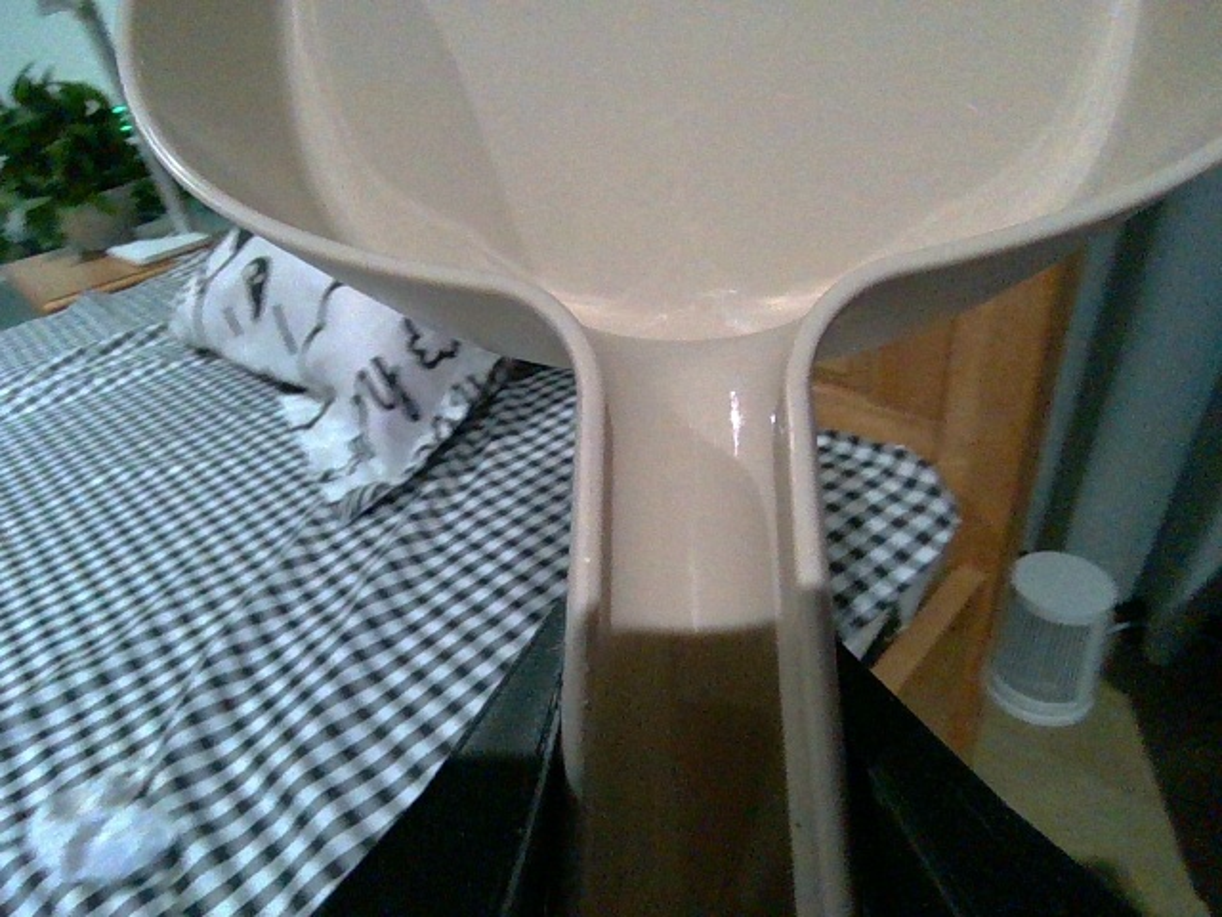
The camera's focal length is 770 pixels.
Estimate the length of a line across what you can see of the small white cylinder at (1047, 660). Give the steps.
Physical size ≈ 30.0 cm
Edge pixels: (1032, 722), (1074, 557)
Size in pixels = √((1074 − 1032)² + (722 − 557)²) = 170 px
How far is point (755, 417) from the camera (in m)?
0.104
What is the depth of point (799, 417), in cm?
8.9
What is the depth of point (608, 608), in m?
0.088
